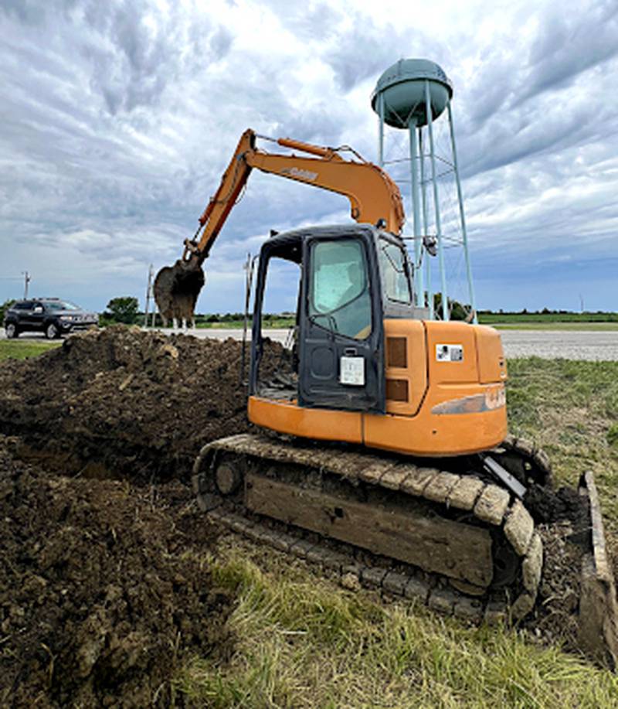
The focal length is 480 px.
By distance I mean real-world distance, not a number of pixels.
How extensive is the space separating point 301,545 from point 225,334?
63.7ft

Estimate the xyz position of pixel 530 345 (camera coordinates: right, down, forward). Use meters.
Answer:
(7.66, -0.29, 16.75)

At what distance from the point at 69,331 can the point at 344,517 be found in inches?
784

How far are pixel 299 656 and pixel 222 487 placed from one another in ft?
6.87

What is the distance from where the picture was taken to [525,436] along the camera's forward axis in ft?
24.6

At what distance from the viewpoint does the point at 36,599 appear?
2.84 m

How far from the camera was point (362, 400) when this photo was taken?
3906 mm

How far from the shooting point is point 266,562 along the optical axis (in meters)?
4.02

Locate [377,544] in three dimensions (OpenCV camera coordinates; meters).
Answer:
(0.53, 1.48, 3.77)

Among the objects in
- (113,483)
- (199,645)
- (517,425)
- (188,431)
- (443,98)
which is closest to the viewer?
(199,645)

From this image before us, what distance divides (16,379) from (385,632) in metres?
8.33

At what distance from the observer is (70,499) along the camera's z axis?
4008 mm

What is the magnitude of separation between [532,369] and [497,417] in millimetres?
7865

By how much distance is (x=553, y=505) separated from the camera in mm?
4547

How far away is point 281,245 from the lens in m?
4.73

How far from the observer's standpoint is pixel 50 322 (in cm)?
2075

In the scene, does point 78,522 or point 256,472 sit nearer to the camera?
point 78,522

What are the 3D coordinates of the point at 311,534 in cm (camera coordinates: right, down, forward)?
(2, 156, 420)

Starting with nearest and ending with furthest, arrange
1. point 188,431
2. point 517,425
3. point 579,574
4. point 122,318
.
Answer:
point 579,574
point 188,431
point 517,425
point 122,318

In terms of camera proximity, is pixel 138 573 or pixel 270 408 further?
pixel 270 408

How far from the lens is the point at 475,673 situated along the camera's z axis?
2.81m

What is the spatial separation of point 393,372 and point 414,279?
152 centimetres

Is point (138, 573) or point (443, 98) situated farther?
point (443, 98)
